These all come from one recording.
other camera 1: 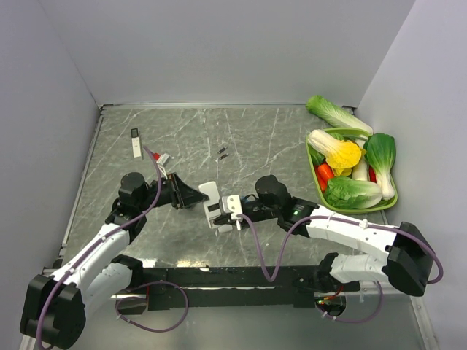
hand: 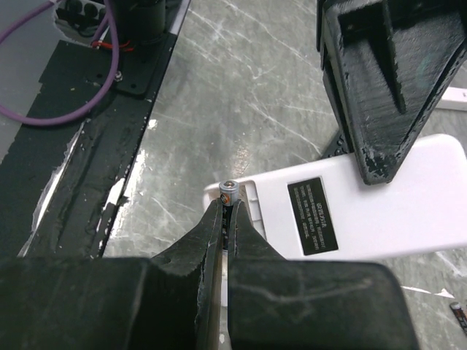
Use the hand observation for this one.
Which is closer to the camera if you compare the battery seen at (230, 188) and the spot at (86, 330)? Of the battery seen at (230, 188) and the spot at (86, 330), nearest the camera position is the spot at (86, 330).
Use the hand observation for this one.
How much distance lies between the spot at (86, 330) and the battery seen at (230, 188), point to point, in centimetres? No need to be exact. In the real scene, the spot at (86, 330) and the battery seen at (230, 188) are separated by 11 cm, point to point.
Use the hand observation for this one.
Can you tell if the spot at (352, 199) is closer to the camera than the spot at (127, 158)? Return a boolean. true
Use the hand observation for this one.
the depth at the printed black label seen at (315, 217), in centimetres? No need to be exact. Looking through the camera, the printed black label seen at (315, 217) is about 14 cm away.
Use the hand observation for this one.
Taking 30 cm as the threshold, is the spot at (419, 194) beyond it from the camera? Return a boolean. false
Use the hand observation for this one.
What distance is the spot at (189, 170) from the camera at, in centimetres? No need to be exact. Relative to the camera, the spot at (189, 170) sits at a depth of 34 cm.
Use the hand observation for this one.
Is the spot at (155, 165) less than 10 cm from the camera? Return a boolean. false
